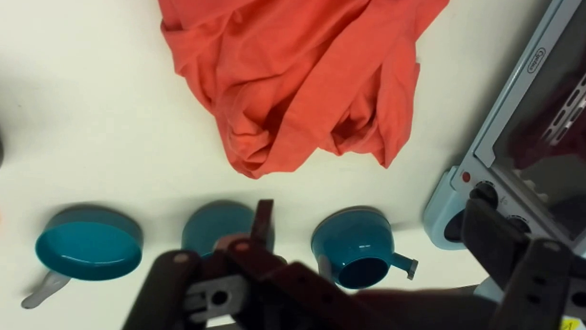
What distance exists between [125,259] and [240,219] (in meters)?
0.169

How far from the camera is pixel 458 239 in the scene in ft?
1.799

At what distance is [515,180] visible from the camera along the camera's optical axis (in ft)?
1.276

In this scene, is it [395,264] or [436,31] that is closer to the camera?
[436,31]

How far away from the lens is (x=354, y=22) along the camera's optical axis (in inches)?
11.31

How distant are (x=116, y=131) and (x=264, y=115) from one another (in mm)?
158

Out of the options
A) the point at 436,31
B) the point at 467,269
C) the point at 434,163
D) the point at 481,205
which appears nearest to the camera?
the point at 481,205

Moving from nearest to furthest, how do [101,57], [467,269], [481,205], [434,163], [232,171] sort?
[481,205] < [101,57] < [232,171] < [434,163] < [467,269]

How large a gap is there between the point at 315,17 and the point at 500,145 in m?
0.275

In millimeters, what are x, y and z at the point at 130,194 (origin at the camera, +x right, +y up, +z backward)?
(-190, -35, -413)

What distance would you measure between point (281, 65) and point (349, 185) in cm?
23.0

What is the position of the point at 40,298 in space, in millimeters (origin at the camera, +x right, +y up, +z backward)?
(-326, -173, -458)

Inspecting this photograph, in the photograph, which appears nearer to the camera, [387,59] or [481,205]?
[481,205]

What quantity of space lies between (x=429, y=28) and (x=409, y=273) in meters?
0.336

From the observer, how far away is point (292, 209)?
19.01 inches

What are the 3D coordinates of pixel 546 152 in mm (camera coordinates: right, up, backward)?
(309, 15, -423)

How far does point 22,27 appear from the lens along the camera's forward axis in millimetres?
289

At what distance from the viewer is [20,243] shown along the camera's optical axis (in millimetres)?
429

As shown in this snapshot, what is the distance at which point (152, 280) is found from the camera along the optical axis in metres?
0.099

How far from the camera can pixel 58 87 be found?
1.062 feet

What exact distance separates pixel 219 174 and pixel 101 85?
15.3cm

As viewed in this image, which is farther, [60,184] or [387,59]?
[60,184]

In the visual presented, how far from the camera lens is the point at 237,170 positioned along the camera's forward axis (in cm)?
39.0
